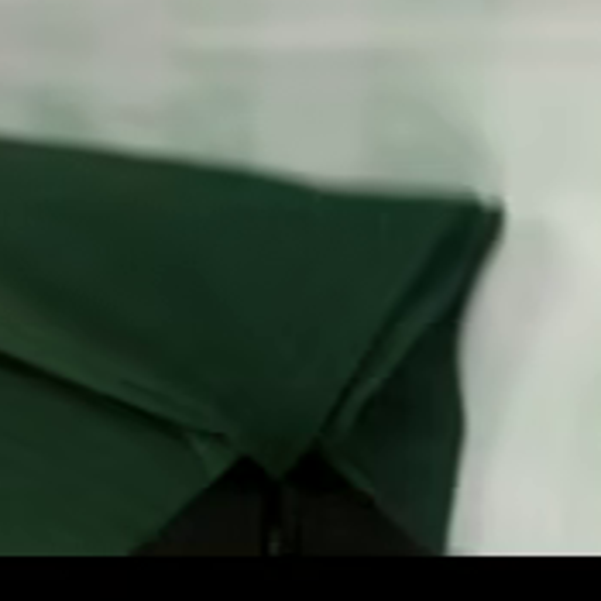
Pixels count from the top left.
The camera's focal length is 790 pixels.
**What depth would a depth sensor at the camera report for pixel (x=595, y=118)?**
8.6 inches

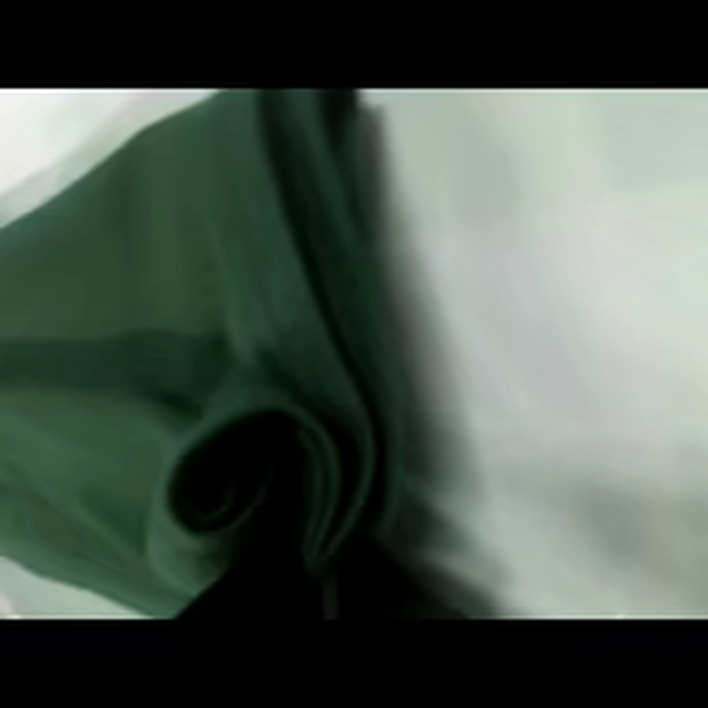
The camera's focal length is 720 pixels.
**What depth would a depth sensor at the camera report for pixel (x=684, y=254)?**
4.7 inches

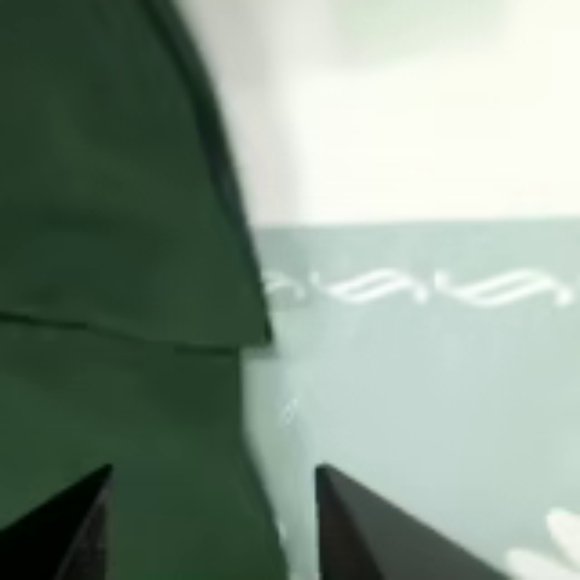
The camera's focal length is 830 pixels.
**What depth would a depth sensor at the camera report for pixel (x=193, y=92)?**
9.5 inches

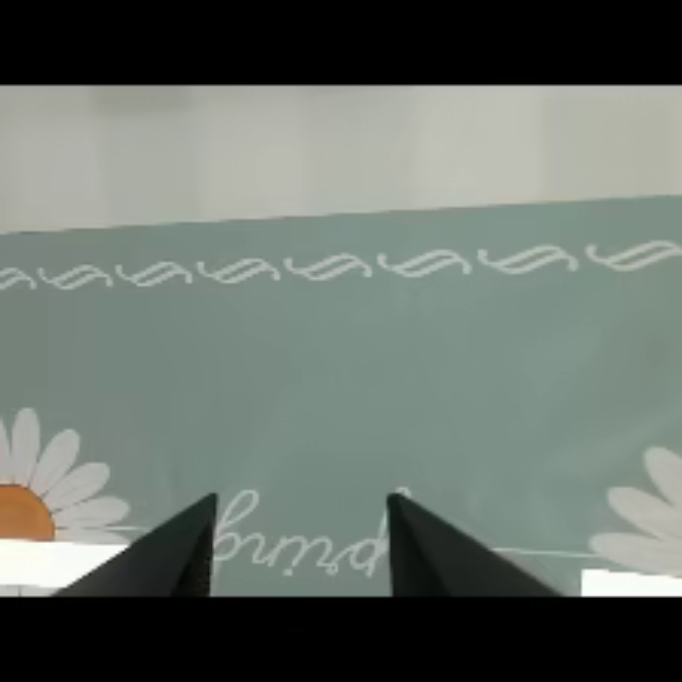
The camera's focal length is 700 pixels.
**What depth would a depth sensor at the camera report for pixel (x=214, y=354)?**
11.8 inches

